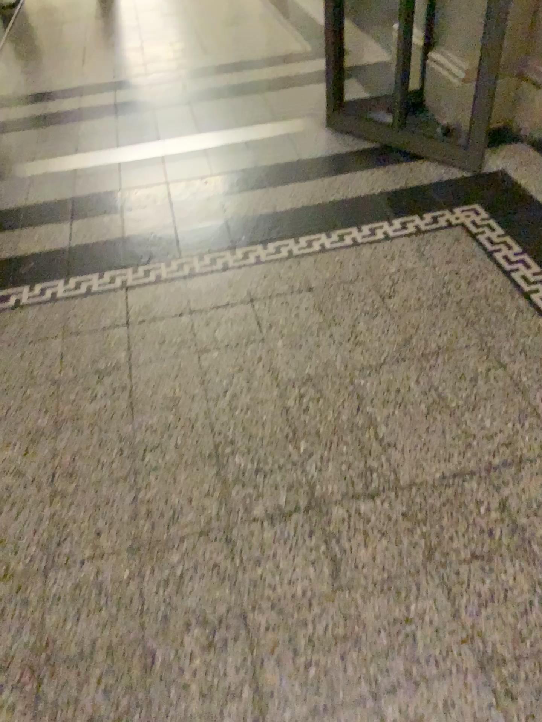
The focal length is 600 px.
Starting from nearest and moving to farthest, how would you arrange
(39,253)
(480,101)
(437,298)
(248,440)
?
(248,440)
(437,298)
(39,253)
(480,101)

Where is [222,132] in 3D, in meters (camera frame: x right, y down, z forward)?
(-0.24, -1.14, 2.96)

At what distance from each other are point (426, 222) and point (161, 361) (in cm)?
112

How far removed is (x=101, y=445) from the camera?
1.54 m

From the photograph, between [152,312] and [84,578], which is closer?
[84,578]

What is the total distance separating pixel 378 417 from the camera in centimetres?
154

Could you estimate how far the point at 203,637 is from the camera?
3.83ft

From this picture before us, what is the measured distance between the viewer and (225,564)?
4.18 feet

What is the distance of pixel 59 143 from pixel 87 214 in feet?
2.73

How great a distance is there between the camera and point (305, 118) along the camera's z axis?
3010 mm

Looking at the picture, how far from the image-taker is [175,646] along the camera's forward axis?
1.16 meters

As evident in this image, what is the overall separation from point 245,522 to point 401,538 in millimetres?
340

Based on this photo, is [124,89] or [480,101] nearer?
[480,101]

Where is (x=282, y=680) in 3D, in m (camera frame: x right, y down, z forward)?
(0.02, 0.58, 1.10)

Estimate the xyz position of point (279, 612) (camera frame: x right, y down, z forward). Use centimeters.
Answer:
(2, 50, 119)

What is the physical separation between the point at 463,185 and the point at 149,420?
5.20ft

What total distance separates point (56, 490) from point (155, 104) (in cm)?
257

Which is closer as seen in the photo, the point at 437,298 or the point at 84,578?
the point at 84,578

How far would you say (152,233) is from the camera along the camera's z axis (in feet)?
7.52

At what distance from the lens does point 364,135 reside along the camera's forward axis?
2.78 m

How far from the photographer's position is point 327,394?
5.27 feet

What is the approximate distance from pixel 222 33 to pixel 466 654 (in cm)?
421

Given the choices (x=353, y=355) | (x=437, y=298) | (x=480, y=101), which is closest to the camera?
(x=353, y=355)
